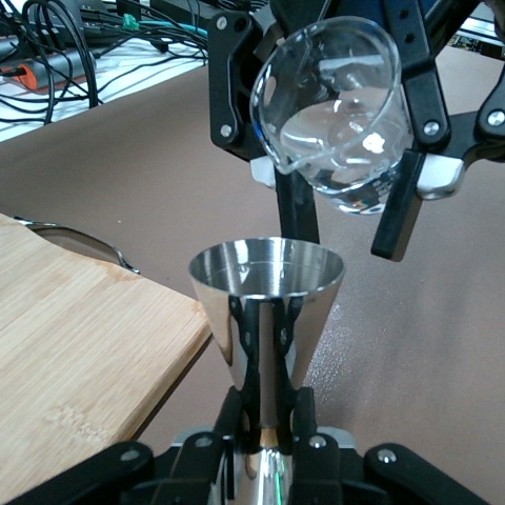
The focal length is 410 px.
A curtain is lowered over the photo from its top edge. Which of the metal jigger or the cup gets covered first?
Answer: The cup.
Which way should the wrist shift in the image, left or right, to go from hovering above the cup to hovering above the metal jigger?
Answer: Left.
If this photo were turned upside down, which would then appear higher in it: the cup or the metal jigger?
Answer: The metal jigger.
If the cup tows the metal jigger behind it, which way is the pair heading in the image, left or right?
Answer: Right.
